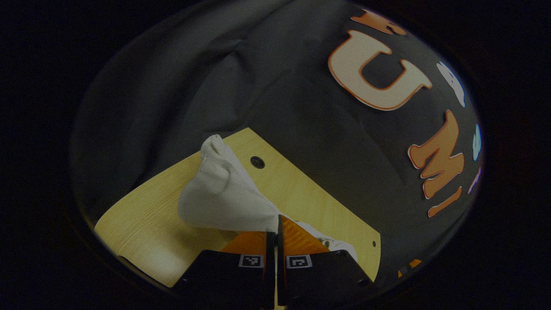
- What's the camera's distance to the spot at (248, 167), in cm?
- 45.3 cm.
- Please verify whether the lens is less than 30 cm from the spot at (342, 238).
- Nope.
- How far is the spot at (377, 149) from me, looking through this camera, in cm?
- 39.3 cm.
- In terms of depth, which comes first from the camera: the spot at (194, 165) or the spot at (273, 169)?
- The spot at (194, 165).
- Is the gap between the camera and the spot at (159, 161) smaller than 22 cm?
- Nope.
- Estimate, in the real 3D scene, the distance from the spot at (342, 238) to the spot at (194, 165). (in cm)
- 62.1 cm.
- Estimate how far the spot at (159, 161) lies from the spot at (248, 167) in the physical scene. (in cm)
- 37.5 cm.
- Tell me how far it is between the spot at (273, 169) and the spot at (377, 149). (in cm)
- 40.3 cm.
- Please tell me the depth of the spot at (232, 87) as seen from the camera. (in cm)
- 41.9 cm.
